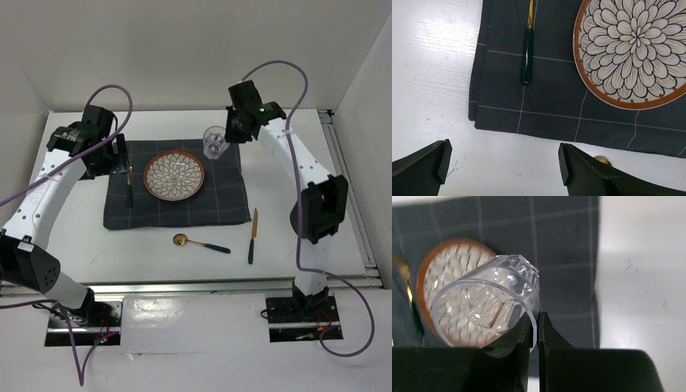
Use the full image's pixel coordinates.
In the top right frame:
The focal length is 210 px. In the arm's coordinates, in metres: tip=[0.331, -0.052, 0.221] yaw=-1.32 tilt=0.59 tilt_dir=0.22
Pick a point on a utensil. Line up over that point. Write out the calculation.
Utensil: at (527, 56)
Going straight down, the gripper lands at: (506, 97)
Offset right in the image: about 0.031 m
Offset up in the image: about 0.062 m
Image right, in the arm's axes = (cos(yaw), sin(yaw)) = (cos(-1.32), sin(-1.32)) = (0.248, -0.969)
Image up, in the arm's axes = (-sin(yaw), cos(yaw)) = (0.969, 0.248)
Move = offset right * image right + offset up * image up = 0.031 * (0.248, -0.969) + 0.062 * (0.969, 0.248) = (0.068, -0.015) m
New position = tip + move = (0.331, -0.052) + (0.068, -0.015) = (0.399, -0.067) m
Length of the move = sqrt(0.068^2 + (-0.015)^2) = 0.070 m
Lined up already (within 0.02 m)? 0.070 >= 0.02, so no
